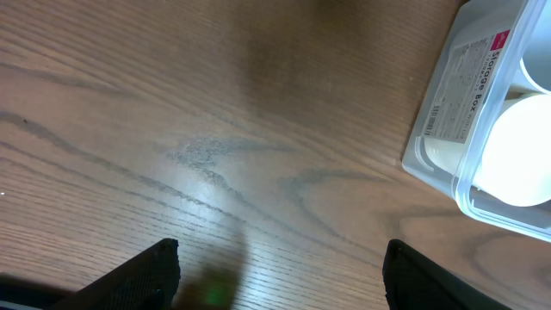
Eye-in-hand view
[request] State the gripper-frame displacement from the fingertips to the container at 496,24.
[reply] Right 15.1 cm, up 7.0 cm and forward 14.5 cm
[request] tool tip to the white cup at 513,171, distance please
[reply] Approximately 19.0 cm
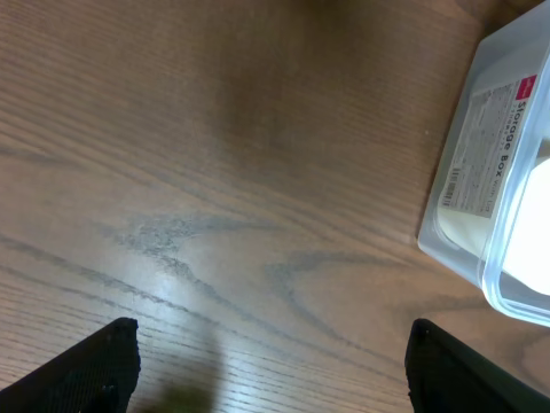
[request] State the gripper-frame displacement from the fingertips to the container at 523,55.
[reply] Right 14.6 cm, up 5.8 cm and forward 16.2 cm
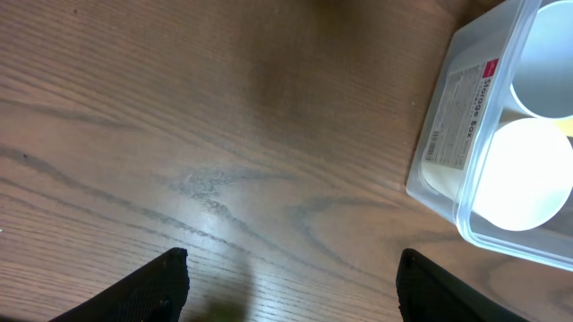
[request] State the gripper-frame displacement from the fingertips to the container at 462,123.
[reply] Right 12.7 cm, up 0.4 cm and forward 13.6 cm
